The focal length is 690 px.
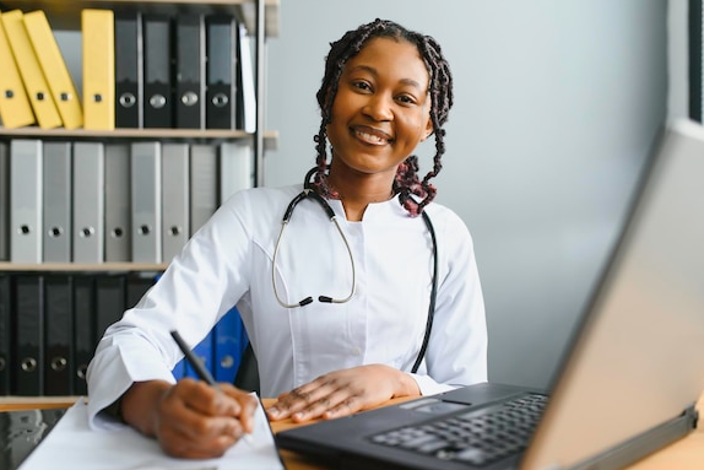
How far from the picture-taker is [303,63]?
97.7 inches

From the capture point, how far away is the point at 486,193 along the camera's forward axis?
2550mm

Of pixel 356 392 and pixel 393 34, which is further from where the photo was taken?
pixel 393 34

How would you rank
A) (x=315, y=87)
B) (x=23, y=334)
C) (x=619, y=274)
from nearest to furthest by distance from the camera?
(x=619, y=274)
(x=23, y=334)
(x=315, y=87)

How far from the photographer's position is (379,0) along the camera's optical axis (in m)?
2.52

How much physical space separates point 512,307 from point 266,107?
1160mm

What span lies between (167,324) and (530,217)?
5.89 ft

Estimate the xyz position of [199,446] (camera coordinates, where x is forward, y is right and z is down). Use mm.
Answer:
(584, -130, 180)

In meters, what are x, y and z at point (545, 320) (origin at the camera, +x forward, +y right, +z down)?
(2.56, 0.72, 0.32)

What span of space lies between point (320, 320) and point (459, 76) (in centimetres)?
153

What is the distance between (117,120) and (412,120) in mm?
1044

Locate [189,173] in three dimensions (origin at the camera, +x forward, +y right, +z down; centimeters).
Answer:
(202, -48, -18)

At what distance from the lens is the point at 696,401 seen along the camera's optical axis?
0.75m

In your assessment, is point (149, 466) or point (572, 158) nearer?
point (149, 466)

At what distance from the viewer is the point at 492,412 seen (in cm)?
71

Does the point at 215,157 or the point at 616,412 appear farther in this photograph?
the point at 215,157

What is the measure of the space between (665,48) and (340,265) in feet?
6.17

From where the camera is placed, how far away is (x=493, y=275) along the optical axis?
256cm

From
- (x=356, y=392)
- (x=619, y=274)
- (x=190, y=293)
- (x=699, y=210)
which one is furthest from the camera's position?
(x=190, y=293)

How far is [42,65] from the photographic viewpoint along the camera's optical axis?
1.98 meters

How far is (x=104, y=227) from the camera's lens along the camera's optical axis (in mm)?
2007

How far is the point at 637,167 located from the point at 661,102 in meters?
0.25

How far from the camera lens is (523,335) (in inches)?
101
